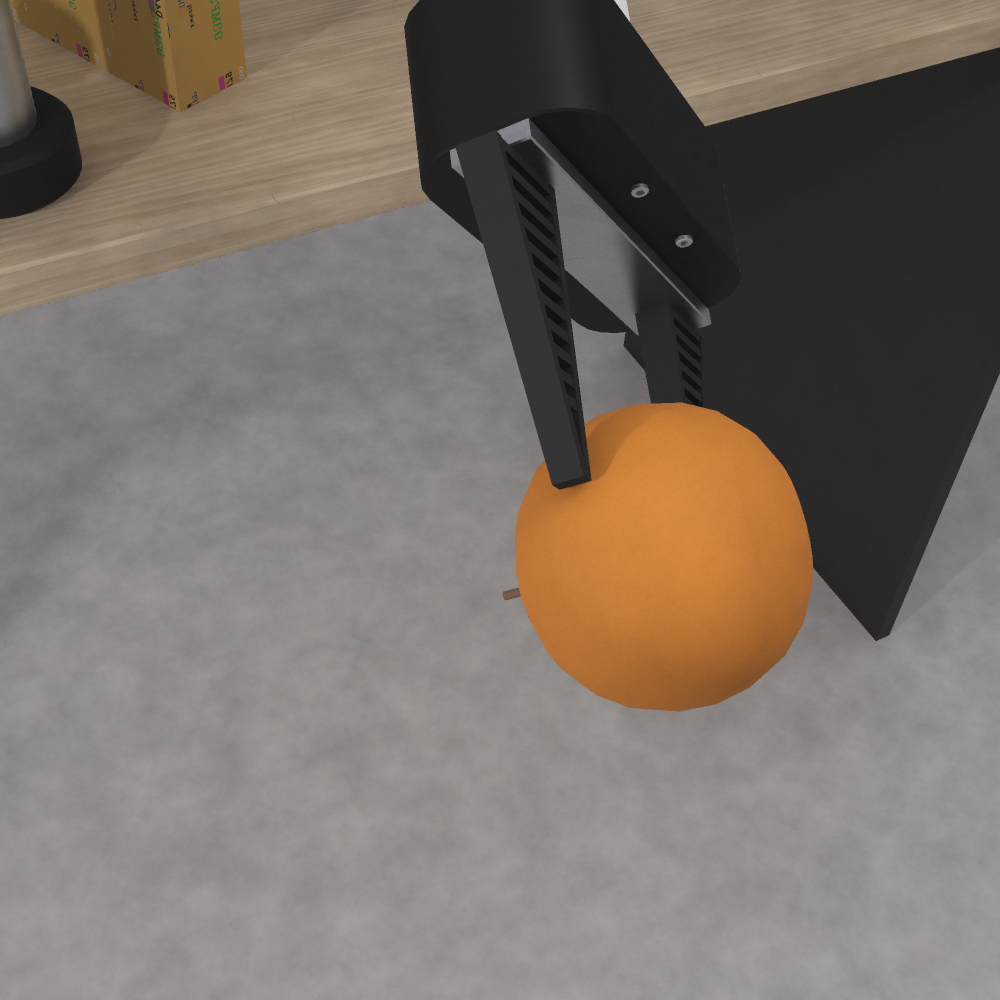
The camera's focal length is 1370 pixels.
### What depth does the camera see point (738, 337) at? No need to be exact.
167 centimeters

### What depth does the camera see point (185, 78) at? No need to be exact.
83 centimeters

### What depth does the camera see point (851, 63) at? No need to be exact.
94 centimeters

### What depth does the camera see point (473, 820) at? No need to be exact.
144 centimeters

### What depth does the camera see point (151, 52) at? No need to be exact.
83 centimeters

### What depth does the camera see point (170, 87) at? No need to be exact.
84 centimeters

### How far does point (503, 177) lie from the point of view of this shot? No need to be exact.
33 centimeters

